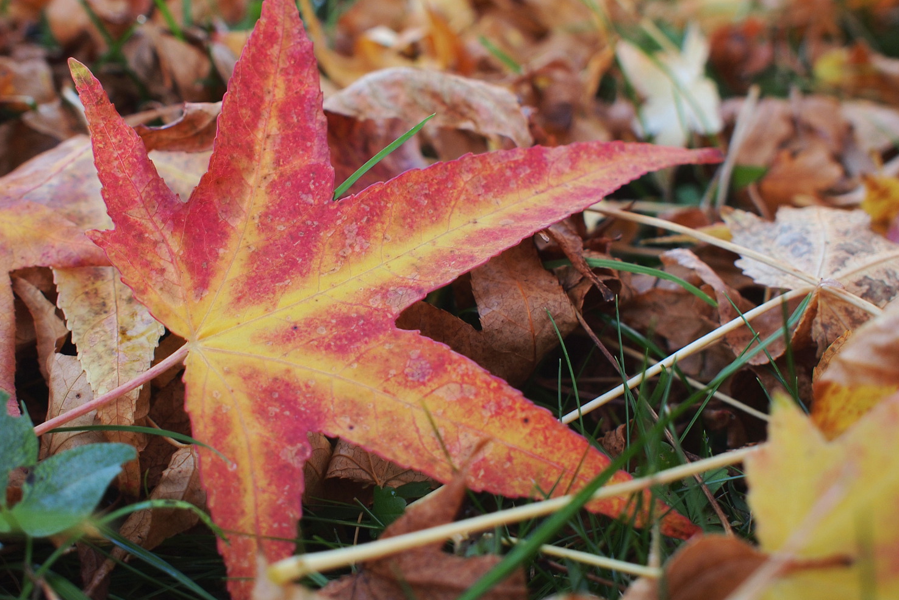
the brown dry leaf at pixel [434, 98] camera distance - 19 cm
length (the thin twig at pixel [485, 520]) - 7 cm
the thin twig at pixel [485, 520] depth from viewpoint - 12 cm
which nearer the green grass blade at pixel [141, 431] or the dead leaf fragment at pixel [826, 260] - the green grass blade
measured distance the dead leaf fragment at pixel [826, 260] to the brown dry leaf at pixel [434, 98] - 9 cm
